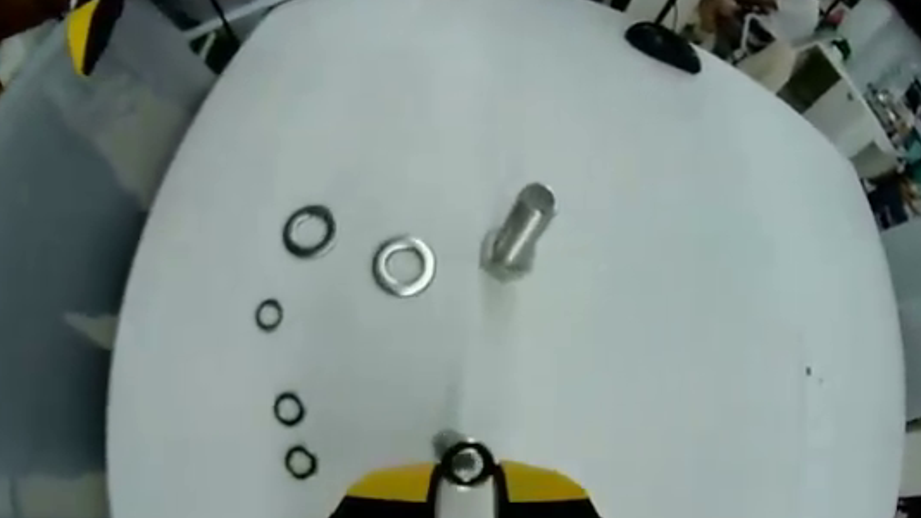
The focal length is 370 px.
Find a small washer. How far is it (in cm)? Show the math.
Location: (399, 244)
Edges: (373, 267), (435, 267)
Span in the image = 435 - 373 = 62 px
Physical span ≈ 3.5 cm
Depth = focal length × physical span / span in the image = 370 × 3.5 / 62 = 20.9 cm
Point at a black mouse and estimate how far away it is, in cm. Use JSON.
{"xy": [652, 37], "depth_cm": 29.6}
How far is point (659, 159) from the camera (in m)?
0.261
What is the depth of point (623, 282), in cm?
22.2
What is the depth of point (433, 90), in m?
0.249
